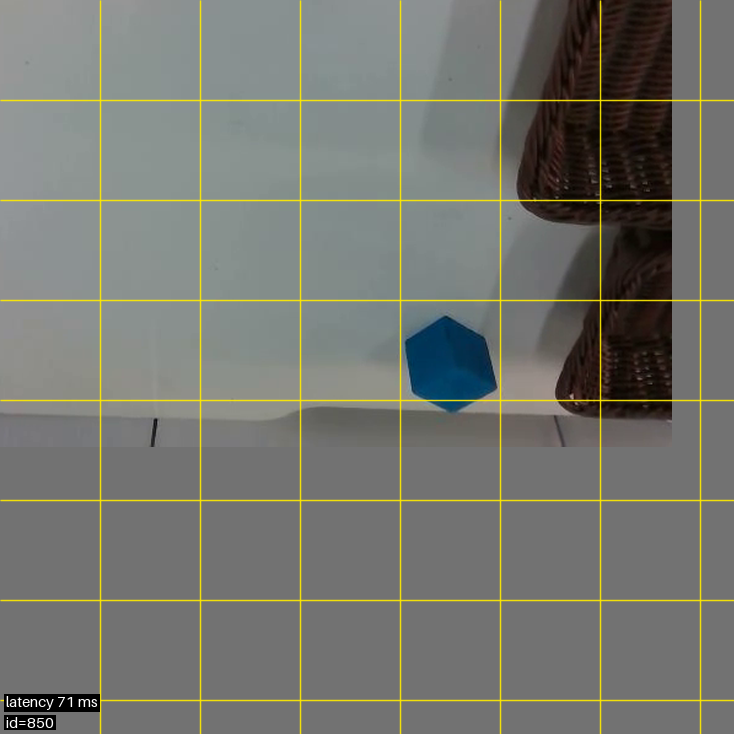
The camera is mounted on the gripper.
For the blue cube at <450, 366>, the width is 7.4 cm.
